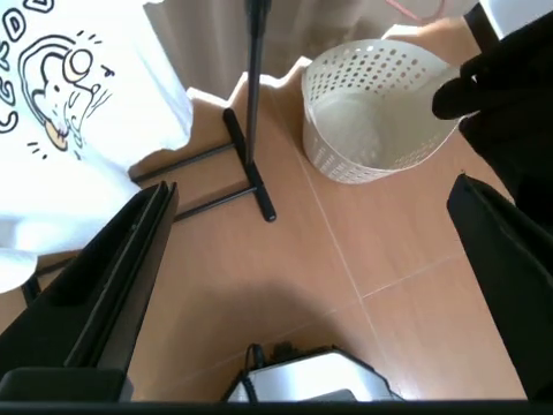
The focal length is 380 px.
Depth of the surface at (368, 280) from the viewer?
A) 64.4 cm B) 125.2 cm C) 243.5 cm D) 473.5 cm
B
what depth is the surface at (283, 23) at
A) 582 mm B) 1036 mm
B
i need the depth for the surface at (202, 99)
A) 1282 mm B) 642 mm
A
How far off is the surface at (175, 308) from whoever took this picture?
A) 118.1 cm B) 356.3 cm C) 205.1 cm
A
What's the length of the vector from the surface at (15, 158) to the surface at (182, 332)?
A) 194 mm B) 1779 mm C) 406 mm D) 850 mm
D
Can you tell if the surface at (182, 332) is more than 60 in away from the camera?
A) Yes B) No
B
